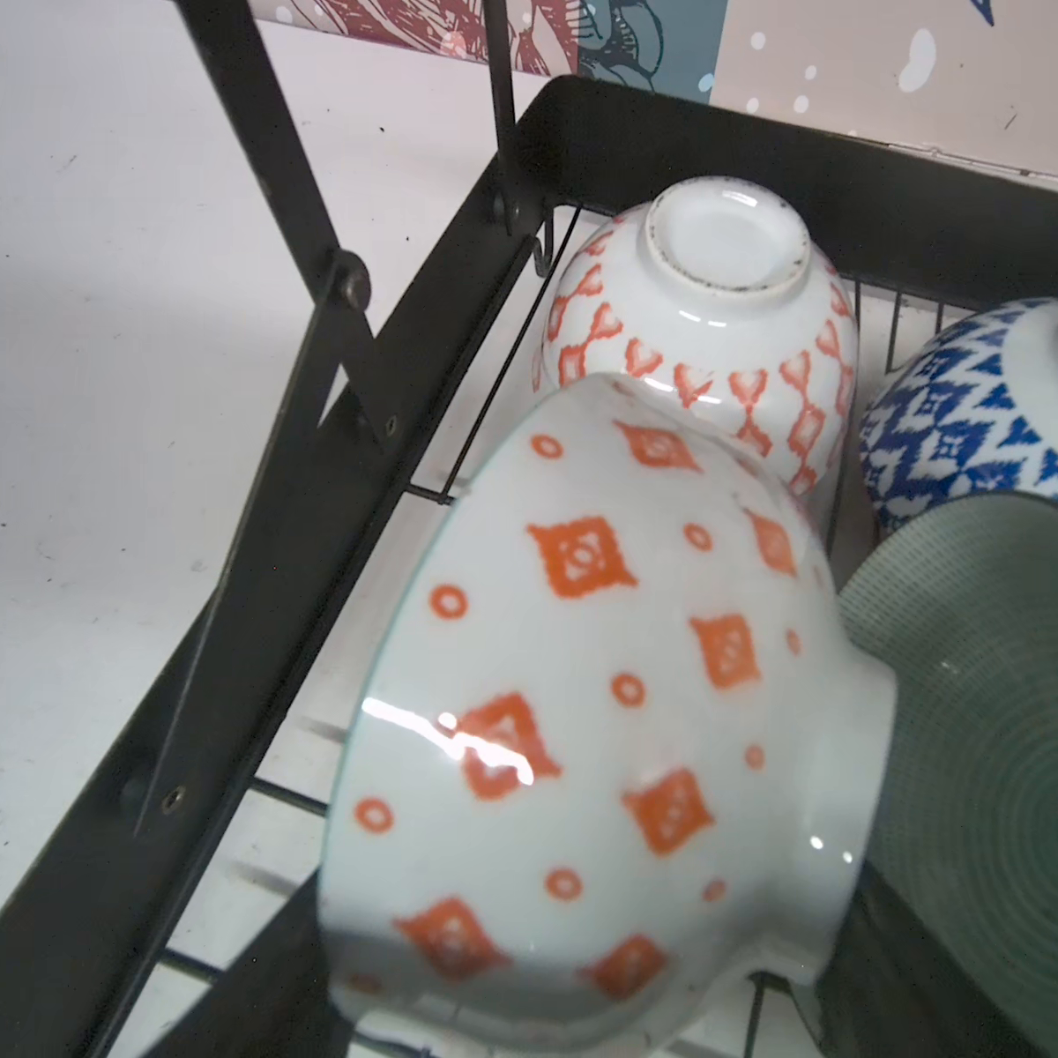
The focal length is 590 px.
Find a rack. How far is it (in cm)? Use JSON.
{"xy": [936, 236], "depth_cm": 23.2}
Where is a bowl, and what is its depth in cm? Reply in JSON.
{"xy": [613, 765], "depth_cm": 6.6}
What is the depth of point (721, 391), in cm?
16.7
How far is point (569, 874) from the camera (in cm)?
6.6
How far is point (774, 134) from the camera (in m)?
0.223
